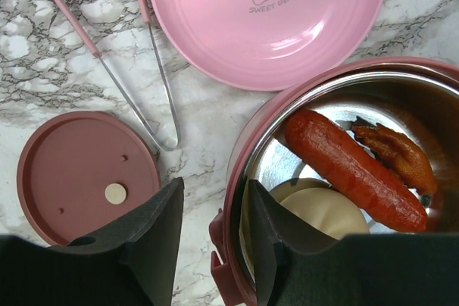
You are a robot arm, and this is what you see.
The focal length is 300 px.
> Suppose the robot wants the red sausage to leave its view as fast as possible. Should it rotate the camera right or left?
left
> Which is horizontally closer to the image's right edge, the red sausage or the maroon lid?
the red sausage
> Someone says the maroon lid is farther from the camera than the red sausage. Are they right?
yes
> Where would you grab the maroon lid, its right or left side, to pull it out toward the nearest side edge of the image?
left
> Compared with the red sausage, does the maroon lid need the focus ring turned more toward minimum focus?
no
